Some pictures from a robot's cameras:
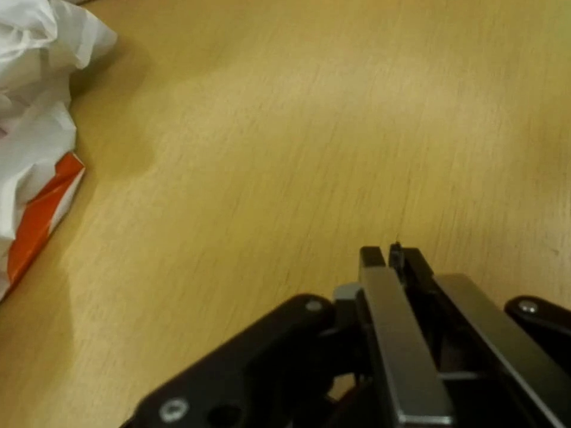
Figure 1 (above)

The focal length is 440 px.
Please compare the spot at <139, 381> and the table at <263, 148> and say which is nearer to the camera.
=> The spot at <139, 381>
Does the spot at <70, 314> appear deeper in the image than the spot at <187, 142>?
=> No
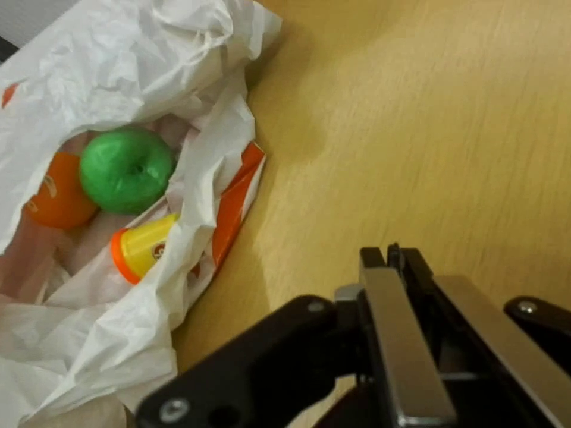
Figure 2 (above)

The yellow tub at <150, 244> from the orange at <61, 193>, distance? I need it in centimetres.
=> 13.8cm
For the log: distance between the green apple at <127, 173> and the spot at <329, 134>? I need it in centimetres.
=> 17.4cm
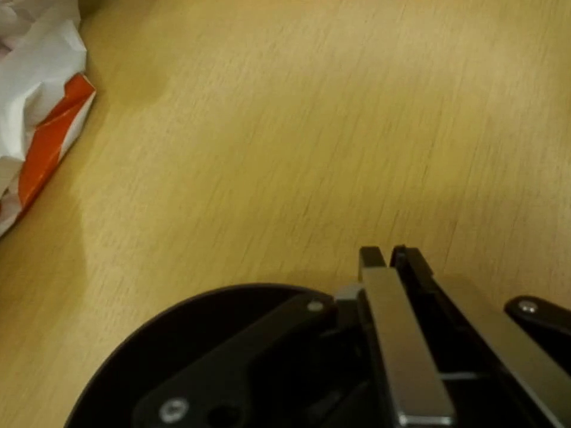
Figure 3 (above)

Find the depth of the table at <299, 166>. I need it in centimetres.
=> 29.5cm
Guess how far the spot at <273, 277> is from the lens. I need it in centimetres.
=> 27.0cm
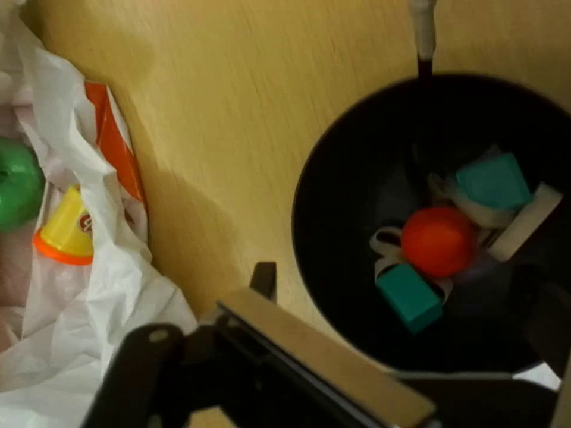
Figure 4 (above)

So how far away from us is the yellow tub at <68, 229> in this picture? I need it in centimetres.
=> 35.9cm
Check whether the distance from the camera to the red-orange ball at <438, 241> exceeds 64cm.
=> No
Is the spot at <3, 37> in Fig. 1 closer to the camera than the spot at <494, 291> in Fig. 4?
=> No
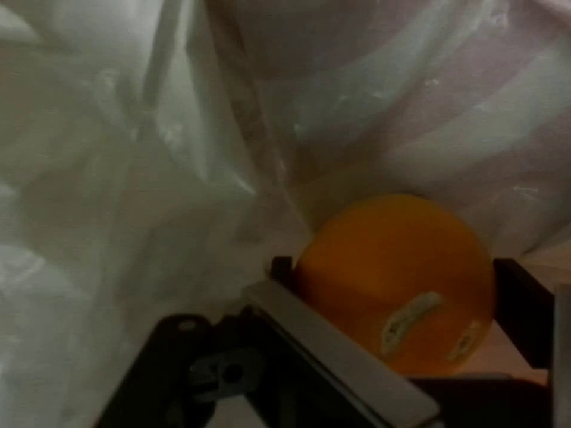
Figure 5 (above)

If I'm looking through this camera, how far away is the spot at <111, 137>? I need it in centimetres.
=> 18.3cm
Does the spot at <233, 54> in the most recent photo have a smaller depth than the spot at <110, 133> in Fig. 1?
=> Yes
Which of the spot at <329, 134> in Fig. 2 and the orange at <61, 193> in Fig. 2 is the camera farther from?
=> The orange at <61, 193> in Fig. 2
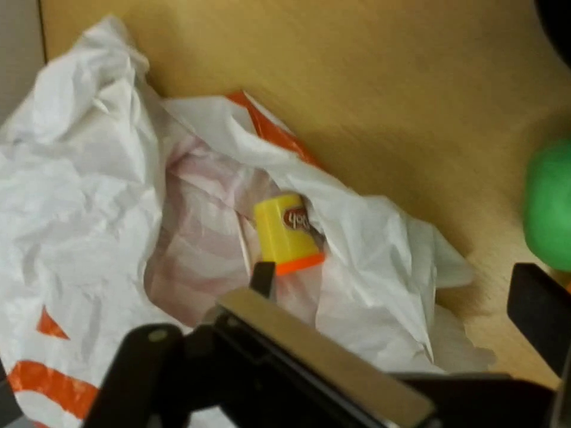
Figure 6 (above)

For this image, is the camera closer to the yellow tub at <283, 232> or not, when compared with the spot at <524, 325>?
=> No
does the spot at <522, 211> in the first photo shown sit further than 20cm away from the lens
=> Yes
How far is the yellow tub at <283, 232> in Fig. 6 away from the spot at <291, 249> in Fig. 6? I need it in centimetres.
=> 1.4cm
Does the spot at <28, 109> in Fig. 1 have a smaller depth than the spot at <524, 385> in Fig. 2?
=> No
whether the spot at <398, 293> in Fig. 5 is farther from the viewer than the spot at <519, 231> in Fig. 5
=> No
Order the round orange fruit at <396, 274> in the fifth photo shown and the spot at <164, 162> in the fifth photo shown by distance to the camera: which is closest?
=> The round orange fruit at <396, 274> in the fifth photo shown
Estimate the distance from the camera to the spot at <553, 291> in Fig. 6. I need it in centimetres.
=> 13.2cm
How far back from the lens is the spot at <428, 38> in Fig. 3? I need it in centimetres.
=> 31.1cm
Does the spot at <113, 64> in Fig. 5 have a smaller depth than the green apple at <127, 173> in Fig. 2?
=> Yes
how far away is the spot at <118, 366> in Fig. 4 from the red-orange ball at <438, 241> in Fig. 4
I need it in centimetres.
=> 21.3cm
